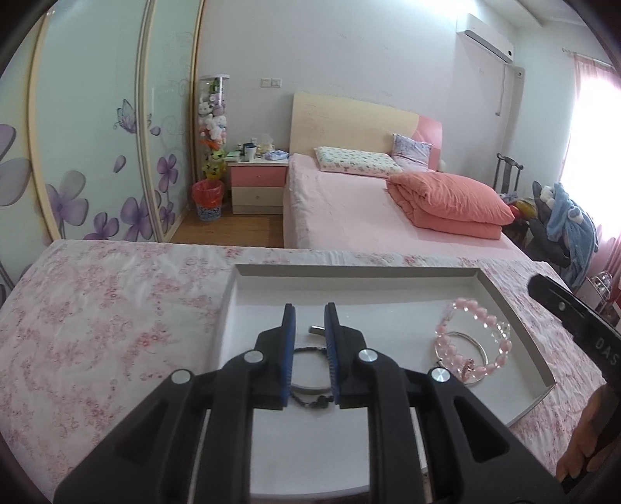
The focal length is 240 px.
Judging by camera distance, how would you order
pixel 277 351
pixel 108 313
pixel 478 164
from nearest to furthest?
pixel 277 351 < pixel 108 313 < pixel 478 164

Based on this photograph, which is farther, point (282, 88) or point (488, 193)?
point (282, 88)

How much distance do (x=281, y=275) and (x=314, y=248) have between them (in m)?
0.653

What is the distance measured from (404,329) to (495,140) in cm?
323.1

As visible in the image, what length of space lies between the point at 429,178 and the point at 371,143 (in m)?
1.013

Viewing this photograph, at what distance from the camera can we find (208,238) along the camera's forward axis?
163.5 centimetres

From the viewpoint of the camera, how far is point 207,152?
174.6cm

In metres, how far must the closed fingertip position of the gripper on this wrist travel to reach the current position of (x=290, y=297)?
0.121

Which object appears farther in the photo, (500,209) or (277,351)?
(500,209)

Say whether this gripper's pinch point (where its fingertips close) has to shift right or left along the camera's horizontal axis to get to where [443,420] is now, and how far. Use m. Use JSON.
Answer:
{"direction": "right", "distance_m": 0.036}

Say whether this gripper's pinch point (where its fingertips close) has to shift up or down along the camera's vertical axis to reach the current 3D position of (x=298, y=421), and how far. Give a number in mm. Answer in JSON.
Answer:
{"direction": "down", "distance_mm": 92}

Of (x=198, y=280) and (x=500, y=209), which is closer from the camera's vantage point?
(x=198, y=280)

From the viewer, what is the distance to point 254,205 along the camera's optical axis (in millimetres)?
1919

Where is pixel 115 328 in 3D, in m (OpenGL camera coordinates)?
(-0.204, -0.080, -0.179)

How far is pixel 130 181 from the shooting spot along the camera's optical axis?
1.008 metres

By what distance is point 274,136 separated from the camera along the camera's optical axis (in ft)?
6.345

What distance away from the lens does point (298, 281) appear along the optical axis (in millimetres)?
253

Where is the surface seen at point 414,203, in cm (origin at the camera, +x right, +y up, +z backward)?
(56.2, 26.6, -117.0)

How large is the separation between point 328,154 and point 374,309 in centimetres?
169.0

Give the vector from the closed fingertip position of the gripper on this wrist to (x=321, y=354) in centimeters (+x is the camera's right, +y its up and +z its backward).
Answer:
(1.1, -5.6, -6.9)

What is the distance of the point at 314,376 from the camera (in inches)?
7.10

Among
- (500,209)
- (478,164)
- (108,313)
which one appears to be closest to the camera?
(108,313)

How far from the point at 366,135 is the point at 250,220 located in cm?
127.5

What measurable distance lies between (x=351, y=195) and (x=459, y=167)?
187.5cm

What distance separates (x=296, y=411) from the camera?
15.3 centimetres

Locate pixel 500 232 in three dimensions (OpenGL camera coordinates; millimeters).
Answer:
(1169, 128, -1111)

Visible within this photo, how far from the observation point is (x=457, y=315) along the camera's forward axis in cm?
24.6
